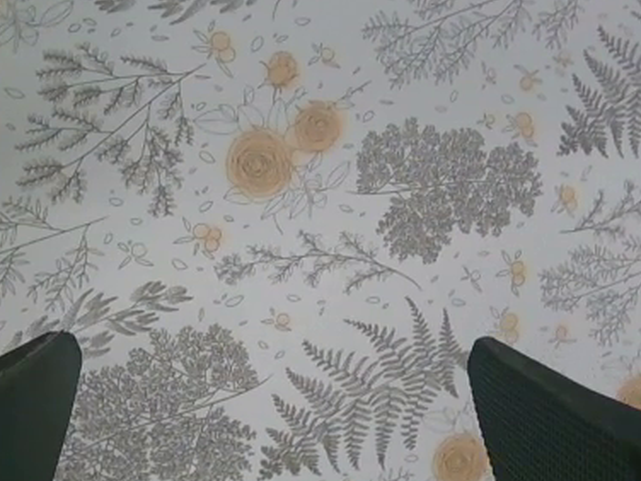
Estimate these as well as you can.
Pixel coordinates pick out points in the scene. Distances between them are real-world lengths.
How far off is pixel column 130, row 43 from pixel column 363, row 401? 9.9 in
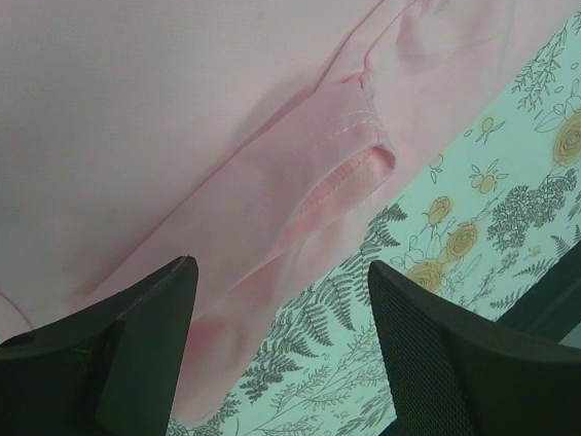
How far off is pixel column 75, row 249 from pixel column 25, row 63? 2.9 in
